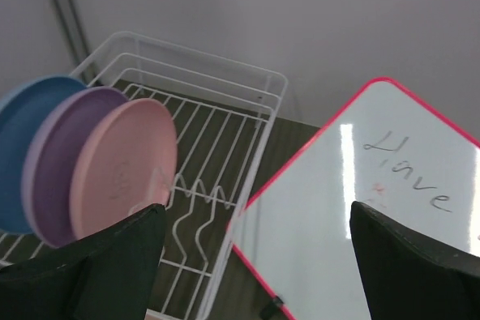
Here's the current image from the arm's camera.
In a per-half count of items, which half's total, right or left, does the blue plate at x=20, y=112 not add to? right
Turn this picture through a half turn: is the pink plate at x=126, y=160 then on the right or left of it? right
